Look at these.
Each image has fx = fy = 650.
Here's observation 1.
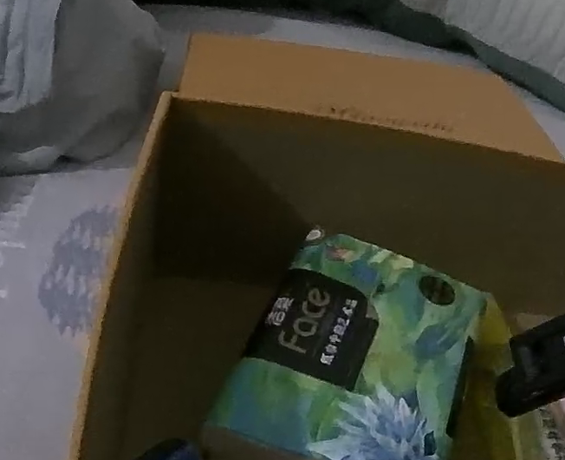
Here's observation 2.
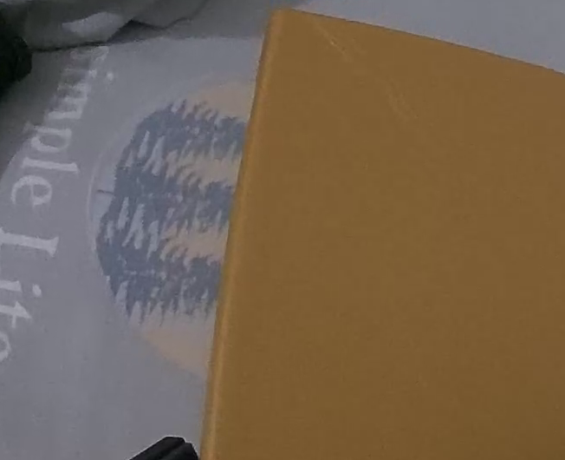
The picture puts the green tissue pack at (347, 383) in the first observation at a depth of 10 inches.
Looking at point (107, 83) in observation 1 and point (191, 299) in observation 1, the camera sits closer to point (191, 299) in observation 1.
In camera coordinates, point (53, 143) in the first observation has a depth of 17 inches.
